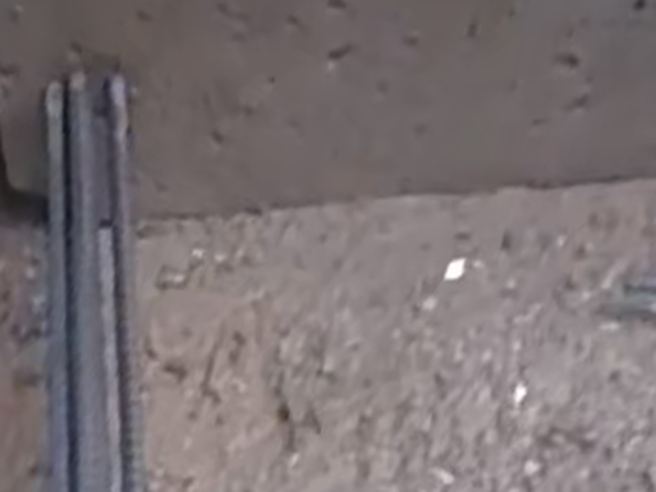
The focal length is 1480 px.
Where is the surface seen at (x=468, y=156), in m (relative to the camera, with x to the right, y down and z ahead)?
(0.077, -0.049, 0.821)

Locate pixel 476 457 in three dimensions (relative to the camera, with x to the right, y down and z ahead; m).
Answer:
(0.071, 0.101, 0.719)

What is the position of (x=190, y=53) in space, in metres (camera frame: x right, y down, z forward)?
(-0.068, -0.096, 0.736)

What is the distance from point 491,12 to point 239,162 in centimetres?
16.0

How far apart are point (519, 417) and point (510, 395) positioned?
0.50 inches

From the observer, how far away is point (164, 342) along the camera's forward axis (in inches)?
30.55

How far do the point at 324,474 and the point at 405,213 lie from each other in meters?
0.179

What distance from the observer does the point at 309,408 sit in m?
0.744

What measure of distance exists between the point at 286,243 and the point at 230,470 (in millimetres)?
144

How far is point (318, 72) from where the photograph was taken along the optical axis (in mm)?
765

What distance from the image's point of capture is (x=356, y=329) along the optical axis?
77.7cm

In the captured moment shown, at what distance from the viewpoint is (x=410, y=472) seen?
716 millimetres

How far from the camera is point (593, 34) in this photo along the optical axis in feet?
2.484

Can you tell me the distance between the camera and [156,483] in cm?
71.0

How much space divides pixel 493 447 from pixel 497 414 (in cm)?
1.9

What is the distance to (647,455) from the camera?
715 millimetres

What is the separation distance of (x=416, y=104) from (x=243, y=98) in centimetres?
9.2

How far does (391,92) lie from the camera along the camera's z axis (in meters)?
0.782
